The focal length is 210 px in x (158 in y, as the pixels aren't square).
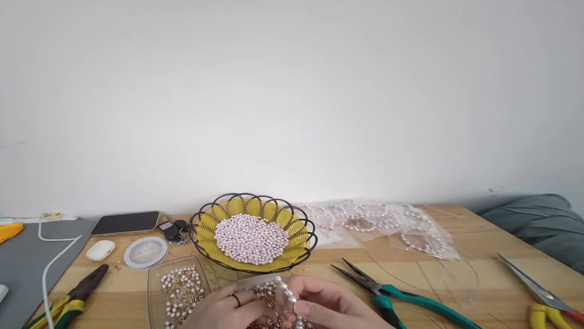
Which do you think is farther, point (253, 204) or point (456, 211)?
point (456, 211)

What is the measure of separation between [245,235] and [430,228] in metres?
0.34

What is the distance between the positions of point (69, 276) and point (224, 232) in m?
0.31

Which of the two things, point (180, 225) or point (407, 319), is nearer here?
point (407, 319)

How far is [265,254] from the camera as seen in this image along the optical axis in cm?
35.6

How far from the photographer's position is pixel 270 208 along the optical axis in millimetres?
454

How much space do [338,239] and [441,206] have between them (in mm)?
280

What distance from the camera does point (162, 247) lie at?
33.3cm

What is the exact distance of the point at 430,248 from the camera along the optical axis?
1.526 feet

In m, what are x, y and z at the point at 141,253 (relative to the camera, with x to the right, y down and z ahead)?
(-0.270, 0.225, 0.314)

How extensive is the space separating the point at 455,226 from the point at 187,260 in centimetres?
50.8

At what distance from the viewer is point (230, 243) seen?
0.36 m

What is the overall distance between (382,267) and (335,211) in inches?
5.47

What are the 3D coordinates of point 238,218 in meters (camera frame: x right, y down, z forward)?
(-0.109, 0.153, 0.432)

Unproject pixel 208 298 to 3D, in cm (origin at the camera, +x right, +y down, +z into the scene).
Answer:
(-10.0, 23.1, 24.1)

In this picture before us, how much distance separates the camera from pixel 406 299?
352 millimetres

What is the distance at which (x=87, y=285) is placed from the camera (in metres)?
0.23

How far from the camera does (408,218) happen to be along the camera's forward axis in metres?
0.52

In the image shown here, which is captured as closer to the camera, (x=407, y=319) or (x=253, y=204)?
(x=407, y=319)

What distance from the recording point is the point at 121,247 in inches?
12.66

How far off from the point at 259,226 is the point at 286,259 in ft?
0.33
